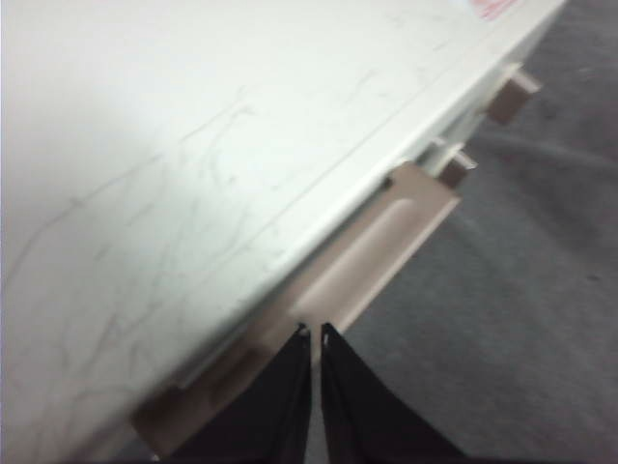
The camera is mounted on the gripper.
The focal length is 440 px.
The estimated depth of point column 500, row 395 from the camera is 0.34 metres.
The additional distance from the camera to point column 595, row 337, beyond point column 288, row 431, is 0.29 metres.
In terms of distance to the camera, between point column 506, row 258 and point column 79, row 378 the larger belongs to point column 506, row 258.
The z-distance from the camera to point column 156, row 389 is 0.12 metres.
